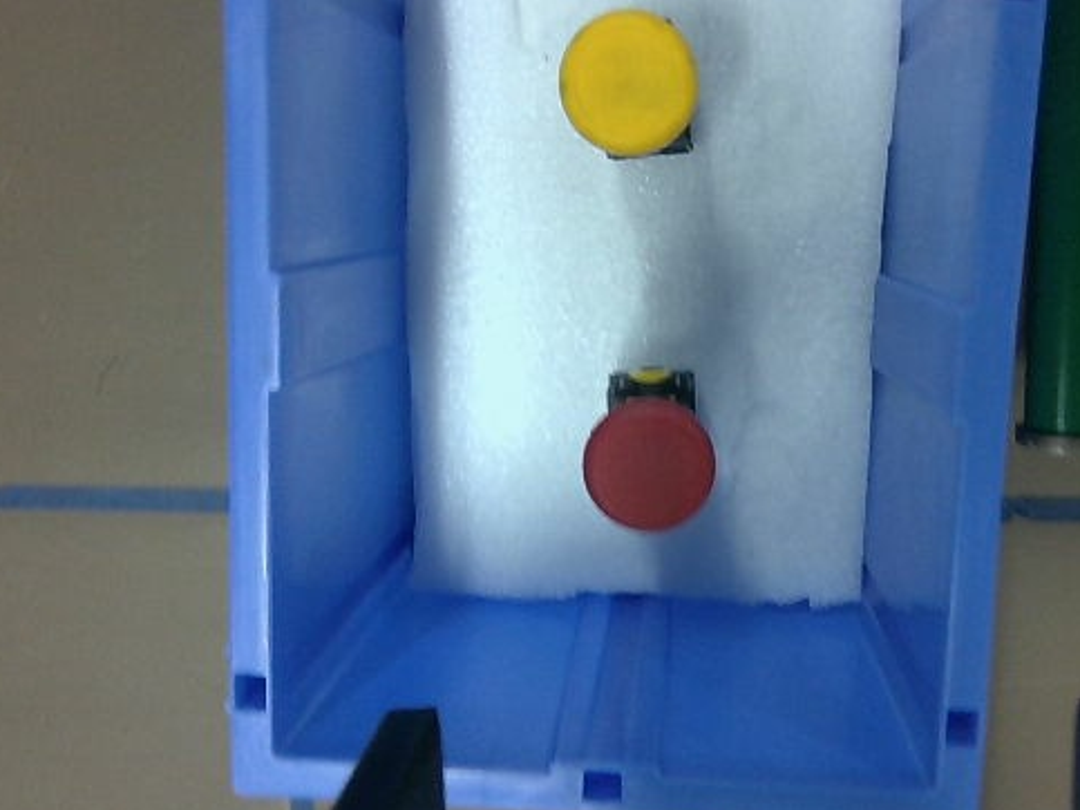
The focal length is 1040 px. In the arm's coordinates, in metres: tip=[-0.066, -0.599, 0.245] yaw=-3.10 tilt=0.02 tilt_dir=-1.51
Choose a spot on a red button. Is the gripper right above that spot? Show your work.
Red button: pixel (647, 455)
Spot straight below the gripper: (709, 463)
Offset right in the picture ≈ -0.020 m
Offset up in the picture ≈ 0.018 m
Picture right, in the arm's axes = (cos(yaw), sin(yaw)) = (cos(-3.10), sin(-3.10)) = (-0.999, -0.042)
Picture up, in the arm's axes = (-sin(yaw), cos(yaw)) = (0.042, -0.999)
Move = offset right × picture right + offset up × picture up = -0.020 × (-0.999, -0.042) + 0.018 × (0.042, -0.999) = (0.021, -0.017) m
New position = tip + move = (-0.066, -0.599) + (0.021, -0.017) = (-0.045, -0.616) m
Length of the move = √(0.021² + (-0.017)²) = 0.027 m
Lined up (within 0.02 m)? 0.027 ≥ 0.02, so no
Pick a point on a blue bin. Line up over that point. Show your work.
Blue bin: pixel (627, 703)
Spot straight below the gripper: (709, 463)
Offset right in the picture ≈ -0.029 m
Offset up in the picture ≈ -0.060 m
Picture right, in the arm's axes = (cos(yaw), sin(yaw)) = (cos(-3.10), sin(-3.10)) = (-0.999, -0.042)
Picture up, in the arm's axes = (-sin(yaw), cos(yaw)) = (0.042, -0.999)
Move = offset right × picture right + offset up × picture up = -0.029 × (-0.999, -0.042) + (-0.060) × (0.042, -0.999) = (0.026, 0.061) m
New position = tip + move = (-0.066, -0.599) + (0.026, 0.061) = (-0.040, -0.538) m
Length of the move = √(0.026² + 0.061²) = 0.066 m
Lined up before moving (within 0.02 m)? 0.066 ≥ 0.02, so no
